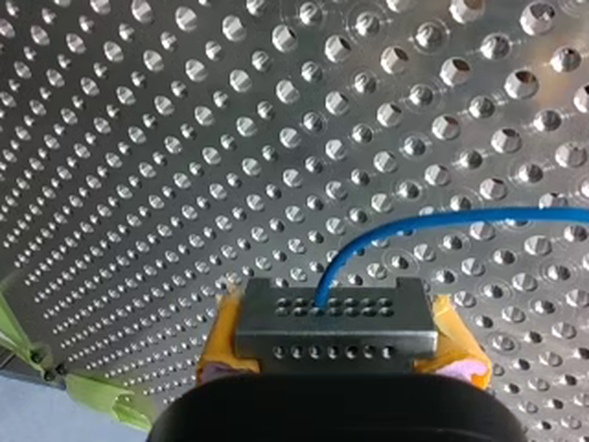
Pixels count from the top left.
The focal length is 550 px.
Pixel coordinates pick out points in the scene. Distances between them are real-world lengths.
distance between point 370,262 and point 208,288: 11.8 cm
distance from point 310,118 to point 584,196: 10.1 cm
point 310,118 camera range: 21.3 cm
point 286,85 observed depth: 20.8 cm
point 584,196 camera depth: 17.9 cm
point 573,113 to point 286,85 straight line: 9.9 cm
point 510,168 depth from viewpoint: 18.4 cm
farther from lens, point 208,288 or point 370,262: point 208,288
